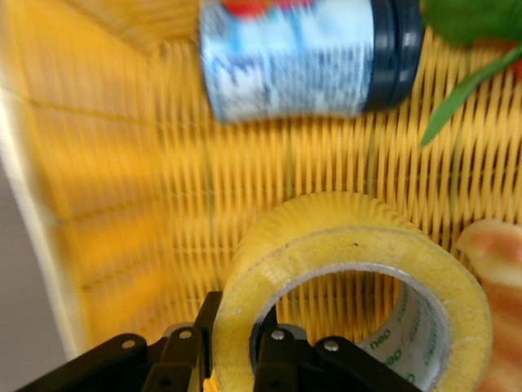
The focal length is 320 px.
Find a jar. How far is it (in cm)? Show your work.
Position in the image: (302, 53)
Edges: (200, 61), (418, 61)
Size in pixels = 418 - 200 = 218 px
True size ≈ 7.9 cm
Depth = focal length * true size / size in pixels = 320 * 7.9 / 218 = 11.6 cm
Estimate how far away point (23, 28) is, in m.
0.111
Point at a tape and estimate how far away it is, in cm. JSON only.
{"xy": [346, 238], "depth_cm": 10.9}
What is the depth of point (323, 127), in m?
0.162
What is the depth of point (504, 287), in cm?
15.2
